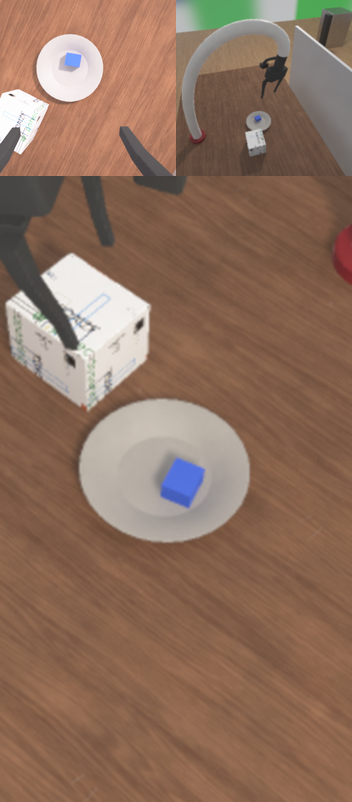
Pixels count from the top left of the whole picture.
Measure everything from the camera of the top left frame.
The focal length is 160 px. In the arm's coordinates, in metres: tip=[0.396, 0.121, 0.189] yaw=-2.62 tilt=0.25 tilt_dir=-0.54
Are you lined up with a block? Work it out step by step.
Block: at (73, 59)
Going straight down, the gripper lands at: (82, 92)
Gap right in the picture: about -0.020 m
Gap up in the picture: about 0.076 m
Picture right, in the arm's axes = (cos(yaw), sin(yaw)) = (cos(-2.62), sin(-2.62)) = (-0.867, -0.498)
Picture up, in the arm's axes = (-sin(yaw), cos(yaw)) = (0.498, -0.867)
Move = gap right * picture right + gap up * picture up = -0.020 * (-0.867, -0.498) + 0.076 * (0.498, -0.867) = (0.055, -0.056) m
Target = tip + move = (0.396, 0.121) + (0.055, -0.056) = (0.451, 0.065) m
Length of the move = sqrt(0.055^2 + (-0.056)^2) = 0.078 m
Lined up (within 0.02 m)? 0.078 >= 0.02, so no
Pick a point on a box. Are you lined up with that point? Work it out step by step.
Box: at (17, 115)
Going straight down, the gripper lands at: (82, 92)
Gap right in the picture: about -0.133 m
Gap up in the picture: about -0.040 m
Picture right, in the arm's axes = (cos(yaw), sin(yaw)) = (cos(-2.62), sin(-2.62)) = (-0.867, -0.498)
Picture up, in the arm's axes = (-sin(yaw), cos(yaw)) = (0.498, -0.867)
Move = gap right * picture right + gap up * picture up = -0.133 * (-0.867, -0.498) + (-0.040) * (0.498, -0.867) = (0.095, 0.101) m
Target = tip + move = (0.396, 0.121) + (0.095, 0.101) = (0.491, 0.222) m
Length of the move = sqrt(0.095^2 + 0.101^2) = 0.139 m
Lined up (within 0.02 m)? 0.139 >= 0.02, so no
